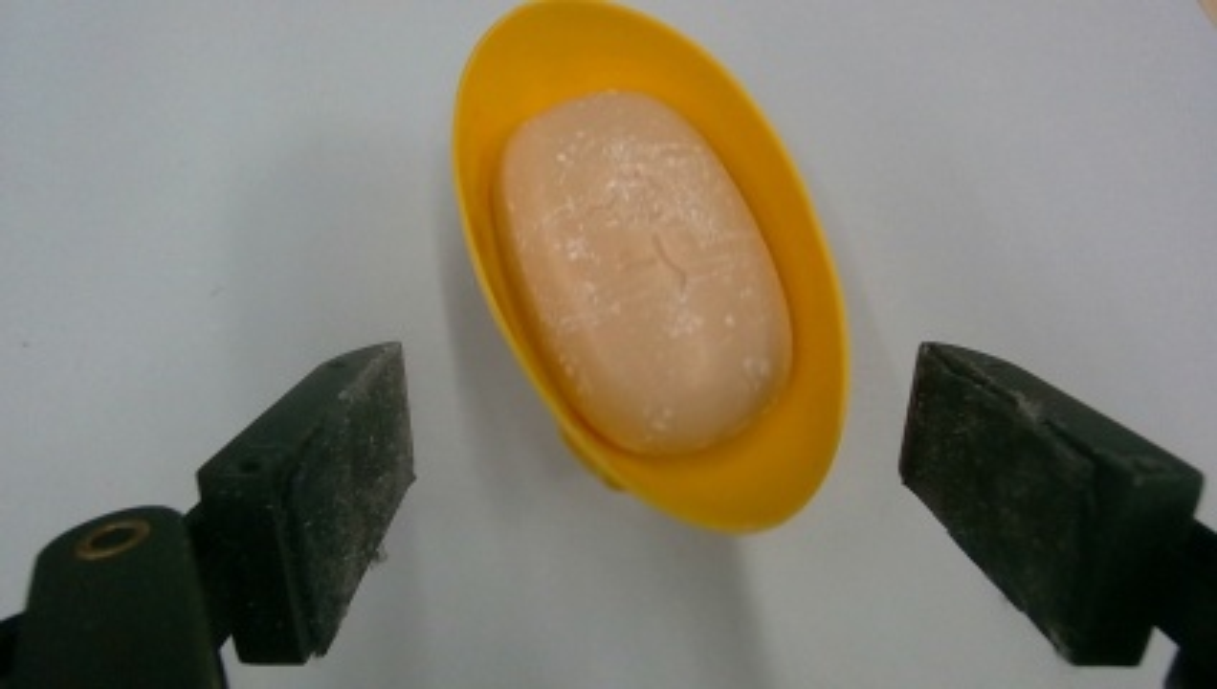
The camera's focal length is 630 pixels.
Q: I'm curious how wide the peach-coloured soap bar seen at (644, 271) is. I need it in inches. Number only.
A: 2.2
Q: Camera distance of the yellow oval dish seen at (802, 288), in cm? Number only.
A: 14.5
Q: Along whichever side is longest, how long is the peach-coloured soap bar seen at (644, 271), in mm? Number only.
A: 86
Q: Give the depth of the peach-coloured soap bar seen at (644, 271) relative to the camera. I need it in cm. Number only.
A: 13.2
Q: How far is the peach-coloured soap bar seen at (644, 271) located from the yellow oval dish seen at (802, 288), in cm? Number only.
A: 4.0
